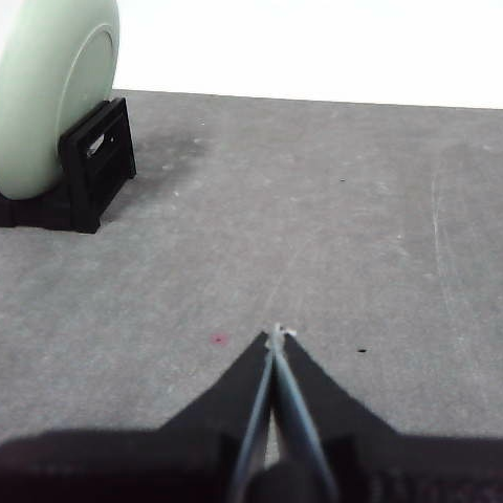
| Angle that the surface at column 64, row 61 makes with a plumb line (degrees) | 12 degrees |
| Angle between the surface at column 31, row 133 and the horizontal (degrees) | 68 degrees |
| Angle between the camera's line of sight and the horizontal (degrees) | 34 degrees |
